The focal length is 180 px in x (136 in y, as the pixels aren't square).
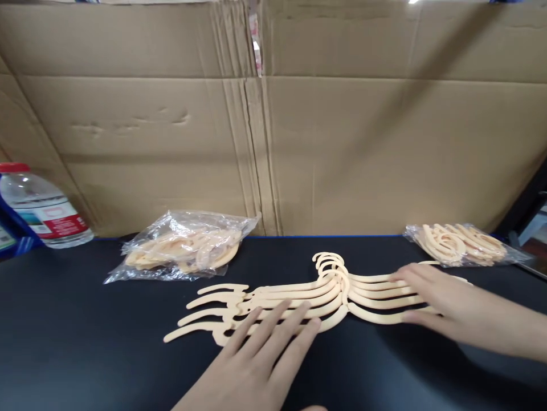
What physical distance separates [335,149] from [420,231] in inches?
13.81

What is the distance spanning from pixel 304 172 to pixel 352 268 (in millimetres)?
320

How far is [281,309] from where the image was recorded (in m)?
0.23

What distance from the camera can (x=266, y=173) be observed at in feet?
1.32

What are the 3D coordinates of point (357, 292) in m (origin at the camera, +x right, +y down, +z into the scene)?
(0.128, 0.176, 0.255)

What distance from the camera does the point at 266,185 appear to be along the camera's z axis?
417 millimetres

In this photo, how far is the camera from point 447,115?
27.1cm

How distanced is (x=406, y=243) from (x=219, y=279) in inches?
16.55

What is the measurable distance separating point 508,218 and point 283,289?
2.031ft

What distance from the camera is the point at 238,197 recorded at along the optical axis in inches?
17.92

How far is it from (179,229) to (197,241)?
47 millimetres

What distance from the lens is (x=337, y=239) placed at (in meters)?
0.47

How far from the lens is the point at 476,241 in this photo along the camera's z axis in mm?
293

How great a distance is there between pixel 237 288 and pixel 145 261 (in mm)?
171

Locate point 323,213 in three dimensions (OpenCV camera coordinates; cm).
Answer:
(12.3, 2.6, 42.7)

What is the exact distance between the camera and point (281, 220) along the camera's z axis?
1.484 feet

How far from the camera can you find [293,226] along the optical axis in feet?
1.50

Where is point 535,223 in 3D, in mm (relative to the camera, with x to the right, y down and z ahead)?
(2212, 209, 1052)

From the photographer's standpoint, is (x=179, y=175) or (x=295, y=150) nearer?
(x=295, y=150)

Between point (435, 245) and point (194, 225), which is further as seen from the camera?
point (194, 225)

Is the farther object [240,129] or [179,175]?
[179,175]
